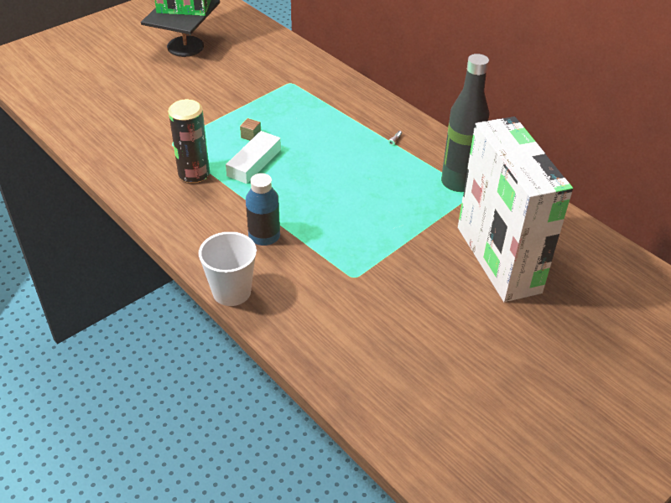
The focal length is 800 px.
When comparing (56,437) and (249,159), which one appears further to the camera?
(56,437)

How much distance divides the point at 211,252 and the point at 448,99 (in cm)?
89.3

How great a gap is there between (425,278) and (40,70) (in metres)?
0.897

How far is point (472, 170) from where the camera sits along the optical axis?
116.5cm

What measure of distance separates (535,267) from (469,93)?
287 mm

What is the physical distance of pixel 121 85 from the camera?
153.5 cm

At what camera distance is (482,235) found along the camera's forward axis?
1.177 metres

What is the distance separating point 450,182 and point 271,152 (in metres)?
0.308

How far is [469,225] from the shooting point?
1218 millimetres

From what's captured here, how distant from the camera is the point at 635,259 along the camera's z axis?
1.220 meters

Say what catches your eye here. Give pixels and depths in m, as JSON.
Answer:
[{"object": "bottle", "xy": [262, 211], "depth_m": 1.179}, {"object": "block", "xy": [253, 157], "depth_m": 1.341}, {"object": "box", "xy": [512, 207], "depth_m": 1.064}]

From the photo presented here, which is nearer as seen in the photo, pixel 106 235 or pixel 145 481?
pixel 145 481

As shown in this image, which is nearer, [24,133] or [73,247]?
[24,133]

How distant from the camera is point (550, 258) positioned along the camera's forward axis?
1.115 metres

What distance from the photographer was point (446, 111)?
1.855m

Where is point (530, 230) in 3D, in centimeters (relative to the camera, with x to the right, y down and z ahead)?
(25.7, -2.7, 106.0)

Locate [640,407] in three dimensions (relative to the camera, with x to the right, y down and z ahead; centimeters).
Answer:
(39.0, 20.0, 102.8)

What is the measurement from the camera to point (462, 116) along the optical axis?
48.37 inches
